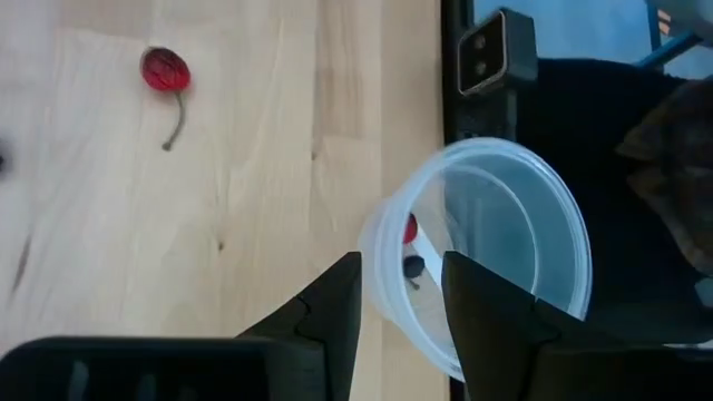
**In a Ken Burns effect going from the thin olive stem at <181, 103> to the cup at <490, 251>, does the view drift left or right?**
right

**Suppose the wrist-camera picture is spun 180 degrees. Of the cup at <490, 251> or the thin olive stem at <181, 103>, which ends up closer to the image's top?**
the cup

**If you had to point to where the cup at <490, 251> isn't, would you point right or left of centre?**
left

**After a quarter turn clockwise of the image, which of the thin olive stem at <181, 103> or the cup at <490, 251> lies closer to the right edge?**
the thin olive stem

